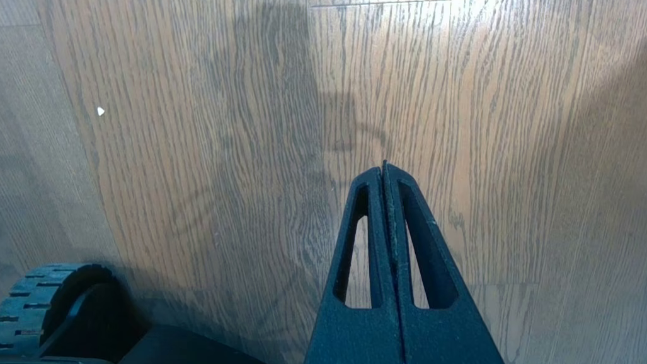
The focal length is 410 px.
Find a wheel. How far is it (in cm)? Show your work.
Position in the image: (44, 293)
Edge pixels: (18, 280), (60, 323)
Apparent span = √((60 - 18)² + (323 - 280)²) = 60 px
True span ≈ 6.2 cm
Depth = focal length · true span / apparent span = 410 · 6.2 / 60 = 42.4 cm
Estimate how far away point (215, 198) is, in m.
0.448
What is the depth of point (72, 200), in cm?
45.3
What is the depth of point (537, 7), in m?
0.368
